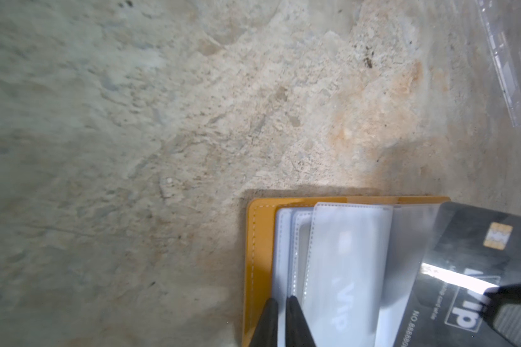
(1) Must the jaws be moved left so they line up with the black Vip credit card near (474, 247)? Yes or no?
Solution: No.
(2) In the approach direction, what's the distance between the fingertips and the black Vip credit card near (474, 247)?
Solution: 1.7 centimeters.
